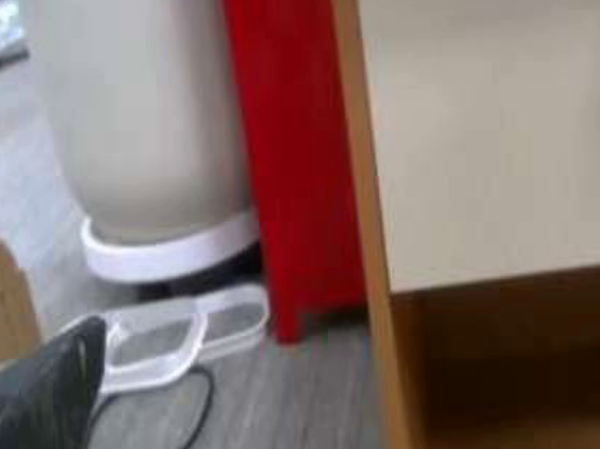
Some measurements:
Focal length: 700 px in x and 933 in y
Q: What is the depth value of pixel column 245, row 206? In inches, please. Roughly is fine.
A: 44 in.
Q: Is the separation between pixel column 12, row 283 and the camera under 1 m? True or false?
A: True.
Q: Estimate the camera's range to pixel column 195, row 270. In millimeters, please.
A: 1082 mm.
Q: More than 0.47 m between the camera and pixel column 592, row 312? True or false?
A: True.
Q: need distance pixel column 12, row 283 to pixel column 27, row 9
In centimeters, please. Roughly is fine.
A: 33 cm.
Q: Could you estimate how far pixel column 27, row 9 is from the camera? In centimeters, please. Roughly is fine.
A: 101 cm.
